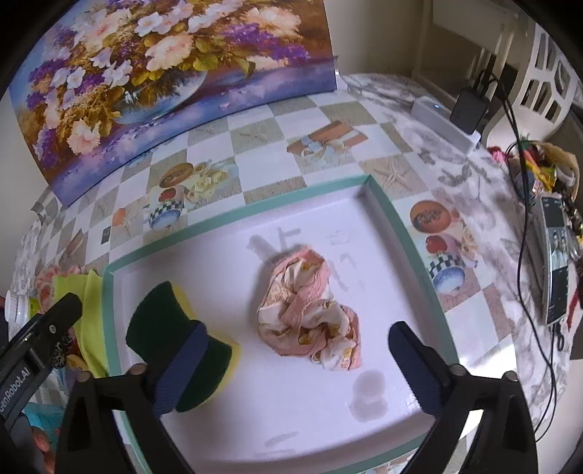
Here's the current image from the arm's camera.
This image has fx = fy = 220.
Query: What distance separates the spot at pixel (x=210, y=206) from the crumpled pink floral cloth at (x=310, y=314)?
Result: 160 millimetres
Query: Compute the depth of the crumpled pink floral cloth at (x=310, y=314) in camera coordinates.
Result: 147 millimetres
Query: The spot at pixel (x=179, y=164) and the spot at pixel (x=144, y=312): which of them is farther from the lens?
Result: the spot at pixel (x=179, y=164)
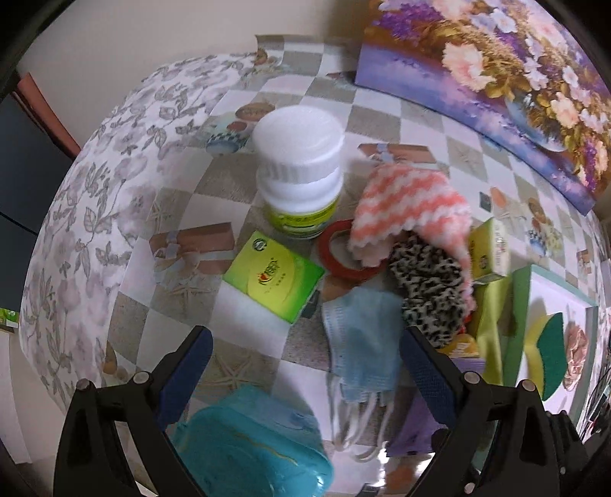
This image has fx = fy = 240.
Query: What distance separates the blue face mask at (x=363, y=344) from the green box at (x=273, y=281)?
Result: 80 millimetres
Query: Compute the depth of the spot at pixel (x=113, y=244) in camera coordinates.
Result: 205 millimetres
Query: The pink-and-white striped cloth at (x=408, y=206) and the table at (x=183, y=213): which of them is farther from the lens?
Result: the table
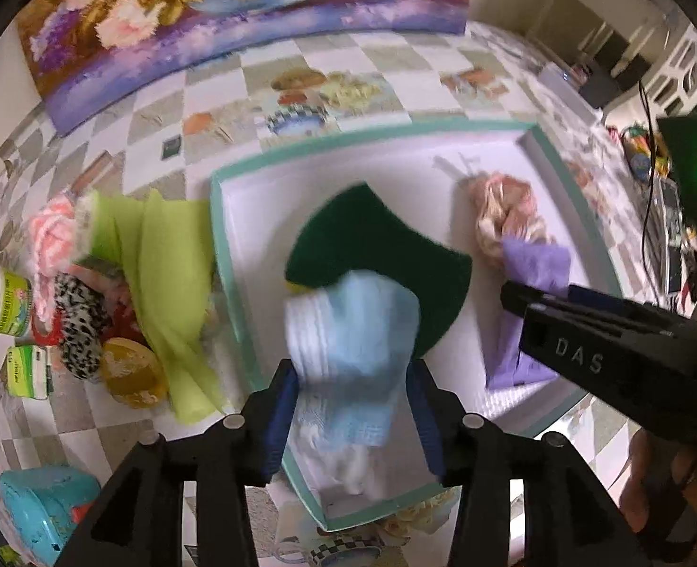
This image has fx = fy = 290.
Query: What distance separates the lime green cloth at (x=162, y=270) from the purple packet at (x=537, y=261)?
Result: 246 millimetres
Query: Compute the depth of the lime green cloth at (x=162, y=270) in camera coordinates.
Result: 166 millimetres
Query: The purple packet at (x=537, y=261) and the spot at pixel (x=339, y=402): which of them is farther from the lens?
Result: the purple packet at (x=537, y=261)
